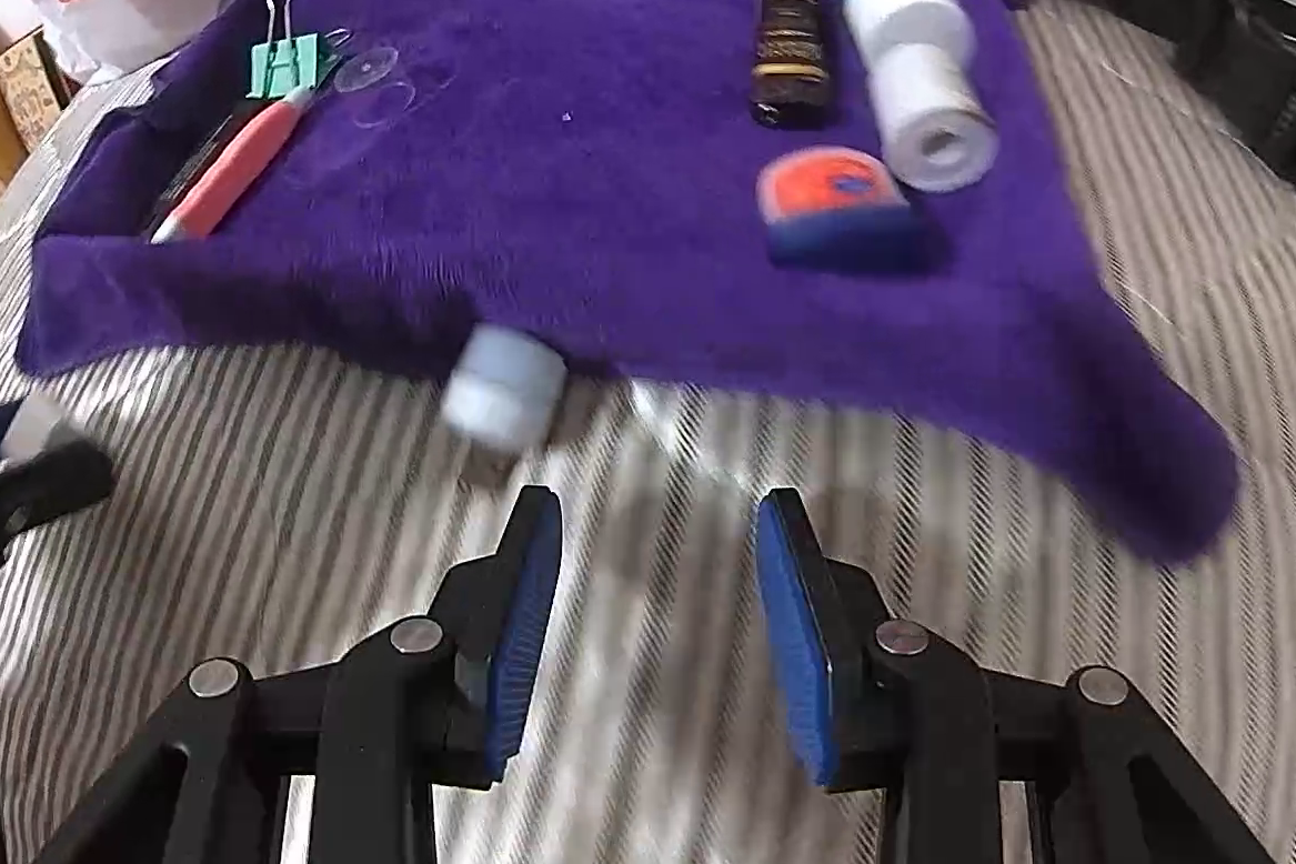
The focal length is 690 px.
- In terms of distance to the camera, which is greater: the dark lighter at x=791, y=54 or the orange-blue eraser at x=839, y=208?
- the dark lighter
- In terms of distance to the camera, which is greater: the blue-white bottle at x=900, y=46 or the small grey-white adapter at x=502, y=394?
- the blue-white bottle
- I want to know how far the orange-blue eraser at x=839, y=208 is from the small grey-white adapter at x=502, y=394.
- 84 millimetres
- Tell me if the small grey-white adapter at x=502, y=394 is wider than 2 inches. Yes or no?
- no
